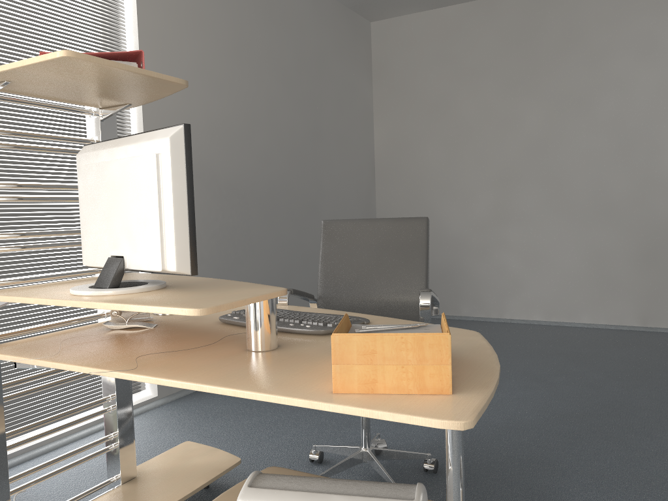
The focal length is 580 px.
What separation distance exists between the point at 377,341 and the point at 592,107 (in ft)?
15.2

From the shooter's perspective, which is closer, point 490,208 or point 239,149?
point 239,149

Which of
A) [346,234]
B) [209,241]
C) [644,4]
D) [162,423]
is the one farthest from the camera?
[644,4]

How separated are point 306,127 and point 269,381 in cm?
381

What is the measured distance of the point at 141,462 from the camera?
2571 mm

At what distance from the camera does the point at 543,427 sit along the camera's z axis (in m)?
2.82

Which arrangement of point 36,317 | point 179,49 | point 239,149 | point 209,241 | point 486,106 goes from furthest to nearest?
point 486,106, point 239,149, point 209,241, point 179,49, point 36,317

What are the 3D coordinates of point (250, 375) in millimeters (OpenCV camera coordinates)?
(-180, 271, 1255)

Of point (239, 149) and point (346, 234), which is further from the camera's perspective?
point (239, 149)

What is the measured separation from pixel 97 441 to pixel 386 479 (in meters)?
1.05

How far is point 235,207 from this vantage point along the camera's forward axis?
13.0 ft

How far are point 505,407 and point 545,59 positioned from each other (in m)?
3.35

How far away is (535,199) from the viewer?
5.23 meters

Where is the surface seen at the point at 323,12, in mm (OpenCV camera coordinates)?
(-93, -2070, 5023)

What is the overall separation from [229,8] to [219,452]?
294 centimetres

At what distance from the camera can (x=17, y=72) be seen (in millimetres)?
1460

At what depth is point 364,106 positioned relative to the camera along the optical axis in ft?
18.8

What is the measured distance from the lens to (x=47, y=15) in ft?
9.25

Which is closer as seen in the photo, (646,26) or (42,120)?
(42,120)

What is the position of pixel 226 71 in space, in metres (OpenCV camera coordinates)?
(-0.72, -1.20, 3.88)

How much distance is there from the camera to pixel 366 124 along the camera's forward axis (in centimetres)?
578

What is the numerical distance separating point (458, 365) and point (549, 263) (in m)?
4.27

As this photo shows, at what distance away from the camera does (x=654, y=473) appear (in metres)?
2.30
